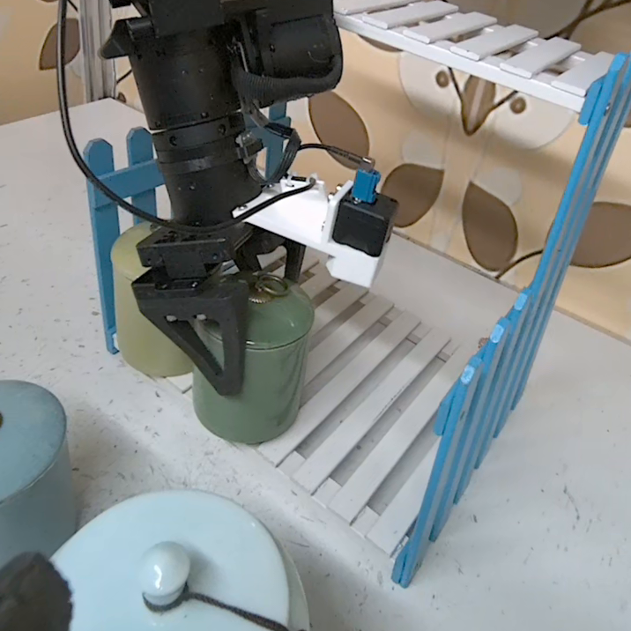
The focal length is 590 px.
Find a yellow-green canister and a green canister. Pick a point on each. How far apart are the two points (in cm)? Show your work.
Yellow-green canister: pixel (156, 355), depth ≈ 43.2 cm
Green canister: pixel (250, 418), depth ≈ 42.3 cm
Difference in the image plane ≈ 8.1 cm
Depth difference = 43.2 − 42.3 = 0.9 cm
Total distance = √(difference in the image plane² + depth difference²) = √(8.1² + 0.9²) = 8.1 cm
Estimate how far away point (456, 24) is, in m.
0.396
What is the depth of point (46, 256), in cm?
59.1
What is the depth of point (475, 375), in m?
0.306
